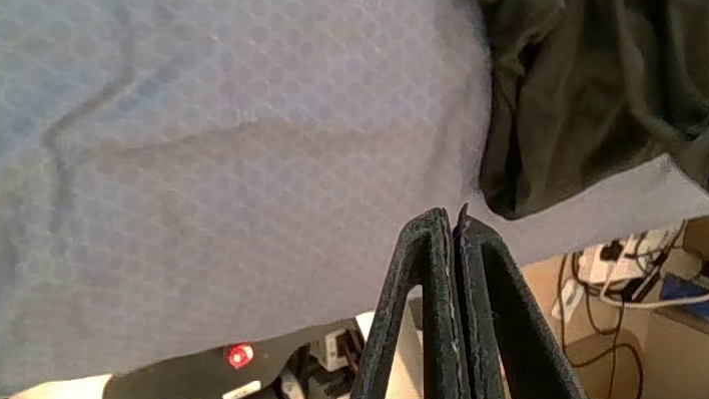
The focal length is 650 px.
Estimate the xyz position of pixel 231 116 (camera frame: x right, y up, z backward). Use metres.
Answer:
(-0.042, 0.028, -0.227)

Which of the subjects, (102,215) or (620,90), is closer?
(102,215)

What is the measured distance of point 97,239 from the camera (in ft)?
0.712

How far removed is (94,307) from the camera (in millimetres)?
230

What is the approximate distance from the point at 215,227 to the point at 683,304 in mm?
1462

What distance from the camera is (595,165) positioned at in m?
0.318

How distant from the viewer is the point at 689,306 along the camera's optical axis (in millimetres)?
1430

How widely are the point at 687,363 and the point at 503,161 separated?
4.521ft

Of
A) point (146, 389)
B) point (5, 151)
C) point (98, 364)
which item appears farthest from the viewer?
point (146, 389)

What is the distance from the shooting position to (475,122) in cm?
29.2

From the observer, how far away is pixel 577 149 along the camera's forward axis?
1.003ft

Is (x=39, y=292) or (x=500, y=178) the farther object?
(x=500, y=178)

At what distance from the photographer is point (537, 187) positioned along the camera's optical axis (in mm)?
299

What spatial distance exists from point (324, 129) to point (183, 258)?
0.071 metres

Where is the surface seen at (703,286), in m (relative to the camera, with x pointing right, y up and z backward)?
(0.797, -0.196, -1.423)

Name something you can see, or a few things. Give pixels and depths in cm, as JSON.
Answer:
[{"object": "garment", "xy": [601, 64], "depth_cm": 28.3}]

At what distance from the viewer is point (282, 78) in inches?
9.18

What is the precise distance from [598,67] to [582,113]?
2.2 cm
